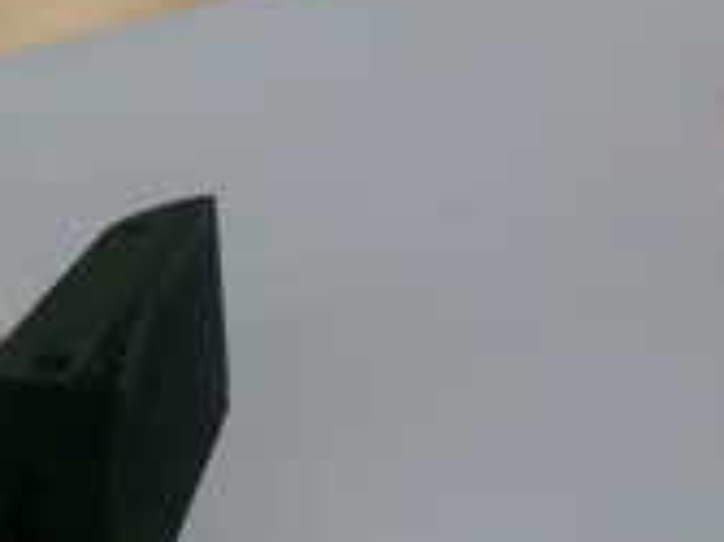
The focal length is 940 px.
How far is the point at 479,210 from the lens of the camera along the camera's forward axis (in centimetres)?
32.4

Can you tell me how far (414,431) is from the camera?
271 mm

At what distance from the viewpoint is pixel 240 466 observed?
0.259m

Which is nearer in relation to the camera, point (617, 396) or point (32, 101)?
point (617, 396)

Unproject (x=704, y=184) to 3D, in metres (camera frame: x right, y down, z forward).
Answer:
(0.130, -0.033, 0.349)

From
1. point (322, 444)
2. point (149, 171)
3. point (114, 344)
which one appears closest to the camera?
point (114, 344)

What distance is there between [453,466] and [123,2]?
23.9 centimetres

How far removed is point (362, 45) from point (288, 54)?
0.030 metres

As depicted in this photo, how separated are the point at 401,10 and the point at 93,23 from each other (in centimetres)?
12.3

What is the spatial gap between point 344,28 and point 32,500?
317mm

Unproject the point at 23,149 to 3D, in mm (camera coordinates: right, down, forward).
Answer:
(-110, -40, 313)

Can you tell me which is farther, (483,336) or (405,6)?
(405,6)

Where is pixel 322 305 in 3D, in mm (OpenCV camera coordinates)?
(-11, 11, 292)

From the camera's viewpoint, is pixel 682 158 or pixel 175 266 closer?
pixel 175 266

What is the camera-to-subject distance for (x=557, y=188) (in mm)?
336

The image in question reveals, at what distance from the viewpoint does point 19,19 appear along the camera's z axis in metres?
0.373

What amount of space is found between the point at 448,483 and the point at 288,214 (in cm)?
10.3

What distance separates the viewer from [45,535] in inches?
2.88

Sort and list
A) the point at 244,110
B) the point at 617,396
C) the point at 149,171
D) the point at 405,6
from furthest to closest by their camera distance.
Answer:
1. the point at 405,6
2. the point at 244,110
3. the point at 149,171
4. the point at 617,396

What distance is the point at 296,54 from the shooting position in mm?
355

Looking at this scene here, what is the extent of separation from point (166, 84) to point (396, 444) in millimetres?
156

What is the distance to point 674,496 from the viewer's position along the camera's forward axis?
0.271m

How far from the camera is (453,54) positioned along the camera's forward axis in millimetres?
369
